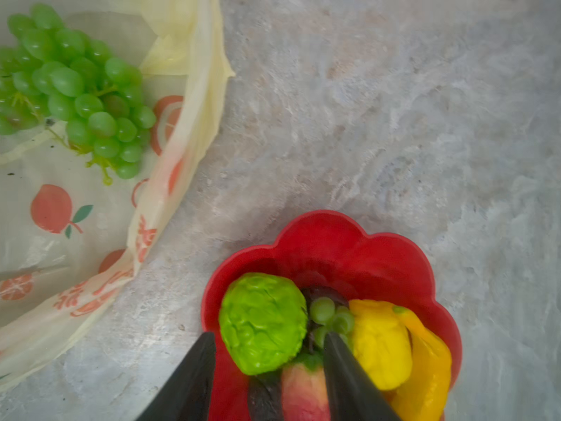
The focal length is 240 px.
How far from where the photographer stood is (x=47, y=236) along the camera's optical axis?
21.2 cm

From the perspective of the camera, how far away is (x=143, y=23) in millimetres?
233

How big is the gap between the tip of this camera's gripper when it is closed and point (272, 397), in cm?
14.7

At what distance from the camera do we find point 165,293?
0.233 meters

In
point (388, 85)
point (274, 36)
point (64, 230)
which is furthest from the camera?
point (388, 85)

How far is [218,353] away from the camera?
0.705 feet

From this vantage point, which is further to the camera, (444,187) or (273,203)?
(444,187)

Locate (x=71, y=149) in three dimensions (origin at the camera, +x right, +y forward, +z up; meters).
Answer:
(-0.200, 0.218, 0.054)

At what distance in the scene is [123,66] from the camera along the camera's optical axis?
189 millimetres

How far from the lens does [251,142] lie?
0.250 m

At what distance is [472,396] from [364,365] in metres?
0.197

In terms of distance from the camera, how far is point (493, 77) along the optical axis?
301 millimetres

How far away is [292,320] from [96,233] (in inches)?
7.81

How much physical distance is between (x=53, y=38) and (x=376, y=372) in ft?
1.170

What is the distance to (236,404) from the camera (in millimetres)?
223

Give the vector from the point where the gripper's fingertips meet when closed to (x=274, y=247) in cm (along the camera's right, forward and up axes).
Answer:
(-0.3, 10.7, 2.1)

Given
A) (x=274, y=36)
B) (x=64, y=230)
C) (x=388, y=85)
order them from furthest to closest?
(x=388, y=85)
(x=274, y=36)
(x=64, y=230)

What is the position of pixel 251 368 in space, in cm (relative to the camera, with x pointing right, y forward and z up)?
(-2.2, 17.5, -11.0)

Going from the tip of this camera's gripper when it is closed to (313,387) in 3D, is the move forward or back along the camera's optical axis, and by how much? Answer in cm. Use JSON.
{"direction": "forward", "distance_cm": 8.2}

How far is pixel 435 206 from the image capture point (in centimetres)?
28.5

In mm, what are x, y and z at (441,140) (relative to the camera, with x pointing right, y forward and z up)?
(192, 288, 77)

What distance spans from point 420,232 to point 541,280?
17.6cm

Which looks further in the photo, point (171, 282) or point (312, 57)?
point (312, 57)

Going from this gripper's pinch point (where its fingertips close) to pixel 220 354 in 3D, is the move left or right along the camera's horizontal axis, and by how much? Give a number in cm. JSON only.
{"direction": "left", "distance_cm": 5.3}

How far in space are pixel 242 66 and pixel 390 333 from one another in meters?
0.283
